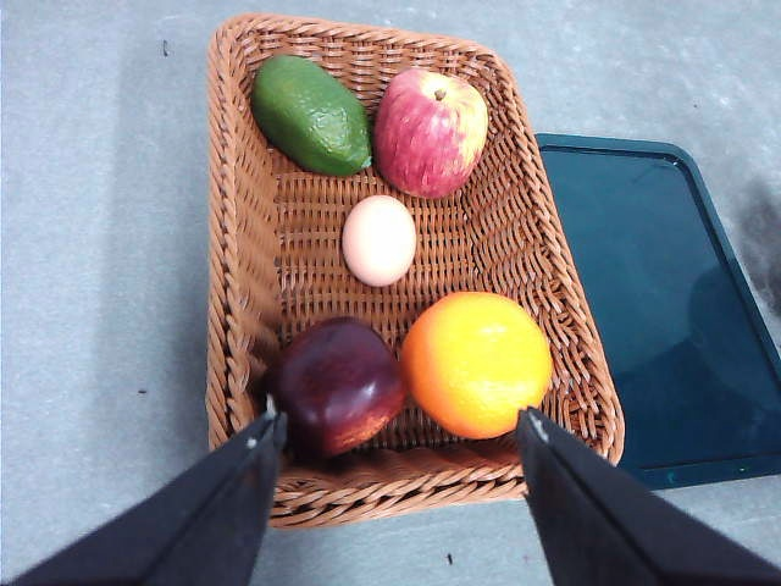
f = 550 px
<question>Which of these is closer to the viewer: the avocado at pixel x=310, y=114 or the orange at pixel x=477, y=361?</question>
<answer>The orange</answer>
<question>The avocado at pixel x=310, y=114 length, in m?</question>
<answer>Approx. 0.085 m</answer>
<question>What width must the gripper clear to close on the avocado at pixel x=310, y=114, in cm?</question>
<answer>Approx. 5.4 cm</answer>
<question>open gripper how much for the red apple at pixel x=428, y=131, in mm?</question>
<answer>Approx. 69 mm</answer>
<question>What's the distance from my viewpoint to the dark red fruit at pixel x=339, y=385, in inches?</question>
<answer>Approx. 9.6 in</answer>
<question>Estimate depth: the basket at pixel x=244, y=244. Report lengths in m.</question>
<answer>Approx. 0.284 m</answer>
